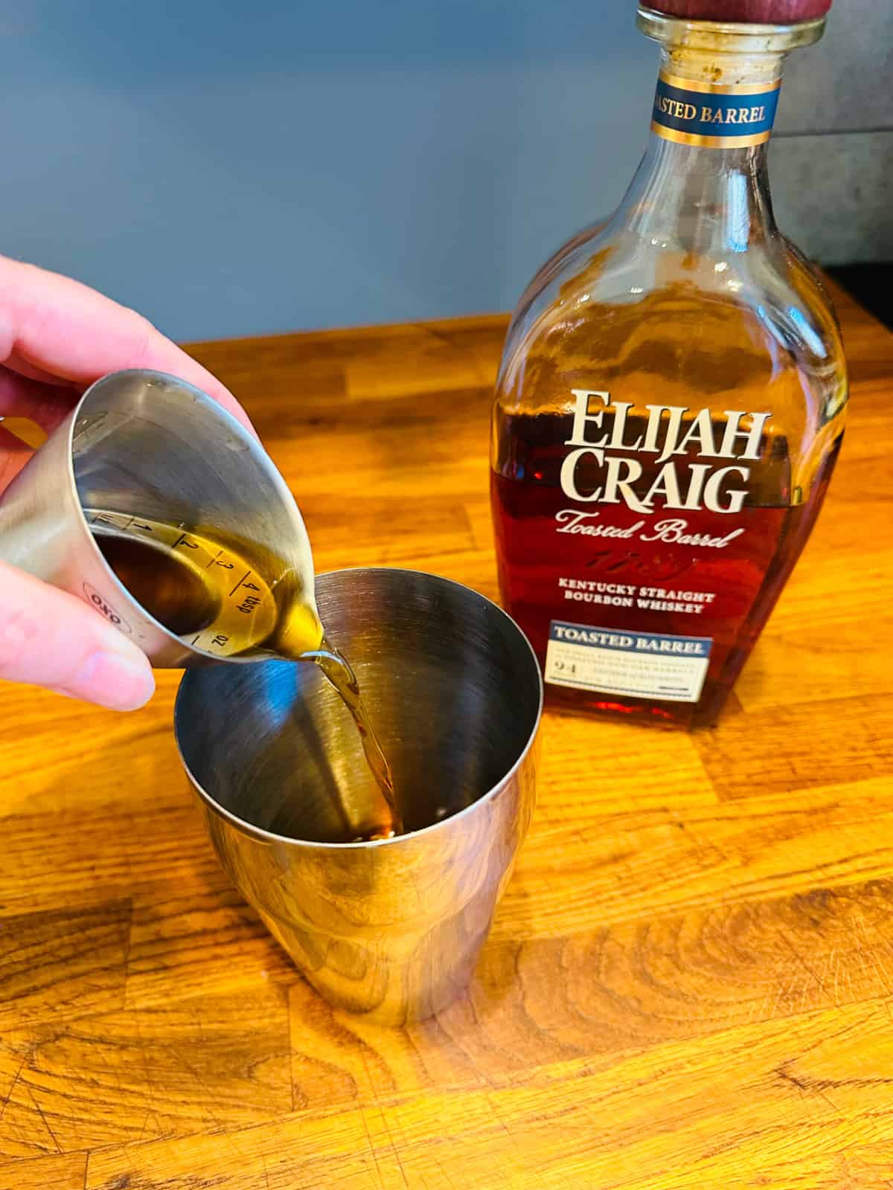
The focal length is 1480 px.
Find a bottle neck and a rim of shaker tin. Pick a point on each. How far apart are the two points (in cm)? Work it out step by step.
Bottle neck: pixel (708, 152), depth: about 41.0 cm
Rim of shaker tin: pixel (406, 834), depth: about 35.0 cm
Gap in the image plane: about 19.7 cm
Depth gap = 41.0 - 35.0 = 6.0 cm
Total distance = sqrt(gap in the image plane^2 + depth gap^2) = sqrt(19.7^2 + 6.0^2) = 20.6 cm
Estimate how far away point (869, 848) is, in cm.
46.2
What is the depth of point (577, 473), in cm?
44.7
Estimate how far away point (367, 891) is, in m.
0.358
